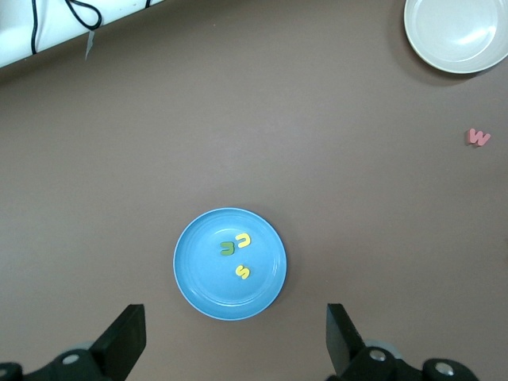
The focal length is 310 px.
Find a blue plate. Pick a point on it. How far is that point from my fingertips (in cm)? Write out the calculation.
Where the fingertips would meet: pixel (237, 310), depth ~ 16.4 cm
Blue plate: pixel (230, 254), depth ~ 55.1 cm
Ahead = object depth - fingertip depth = 55.1 - 16.4 = 38.7 cm
Right of the fingertips ~ -3.6 cm
Down from the fingertips ~ 4.6 cm
Straight-line distance = sqrt(ahead**2 + right**2 + down**2) = sqrt(38.7**2 + (-3.6)**2 + 4.6**2) = 39.1 cm
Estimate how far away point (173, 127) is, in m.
0.562
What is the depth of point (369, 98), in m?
0.542
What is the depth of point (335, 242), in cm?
54.8
